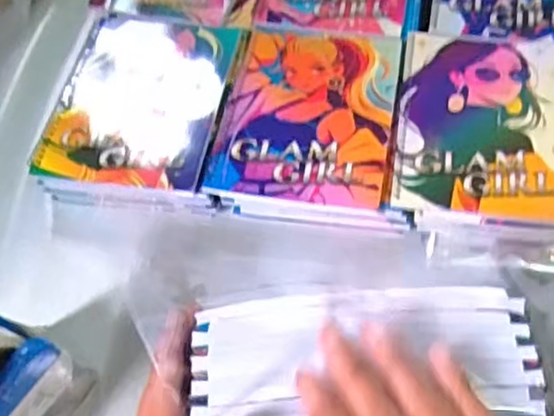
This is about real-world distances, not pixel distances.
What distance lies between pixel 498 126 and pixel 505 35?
0.116m

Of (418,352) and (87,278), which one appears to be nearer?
(418,352)

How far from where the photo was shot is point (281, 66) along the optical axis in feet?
2.011

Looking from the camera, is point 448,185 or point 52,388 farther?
point 448,185

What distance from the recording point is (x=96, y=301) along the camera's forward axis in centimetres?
54.9

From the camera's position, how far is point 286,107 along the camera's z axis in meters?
0.586

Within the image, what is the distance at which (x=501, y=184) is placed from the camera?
0.521 m

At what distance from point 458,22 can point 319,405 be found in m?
0.477

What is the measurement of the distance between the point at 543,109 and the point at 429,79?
0.102 metres

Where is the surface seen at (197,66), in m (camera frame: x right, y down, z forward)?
(-0.075, -0.133, 0.618)

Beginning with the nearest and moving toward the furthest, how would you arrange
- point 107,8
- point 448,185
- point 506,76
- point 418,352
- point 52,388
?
1. point 418,352
2. point 52,388
3. point 448,185
4. point 506,76
5. point 107,8

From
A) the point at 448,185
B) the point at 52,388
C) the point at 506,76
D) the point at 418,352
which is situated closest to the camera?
the point at 418,352

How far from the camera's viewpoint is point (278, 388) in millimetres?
289

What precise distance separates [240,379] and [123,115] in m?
0.367

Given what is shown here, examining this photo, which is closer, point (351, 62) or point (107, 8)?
point (351, 62)

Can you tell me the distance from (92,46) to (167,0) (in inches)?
3.64

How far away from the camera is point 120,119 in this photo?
23.44 inches

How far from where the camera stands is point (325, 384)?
0.265 meters

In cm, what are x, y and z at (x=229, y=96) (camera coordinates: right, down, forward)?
(-4.3, -10.1, 59.6)

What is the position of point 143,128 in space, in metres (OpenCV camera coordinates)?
(-0.119, -0.071, 0.586)

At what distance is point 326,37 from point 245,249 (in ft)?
0.732

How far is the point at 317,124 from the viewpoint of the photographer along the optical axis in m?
0.573

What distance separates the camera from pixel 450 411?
0.258 metres
